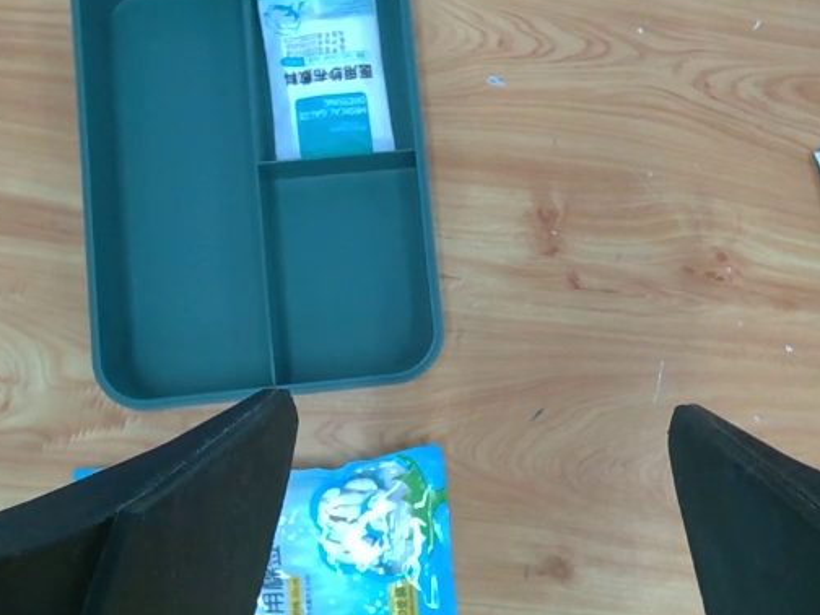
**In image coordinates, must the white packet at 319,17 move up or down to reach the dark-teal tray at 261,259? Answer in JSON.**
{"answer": "down"}

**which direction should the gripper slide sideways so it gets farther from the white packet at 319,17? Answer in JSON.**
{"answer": "right"}

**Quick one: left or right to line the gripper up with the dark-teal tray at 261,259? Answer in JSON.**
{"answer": "left"}

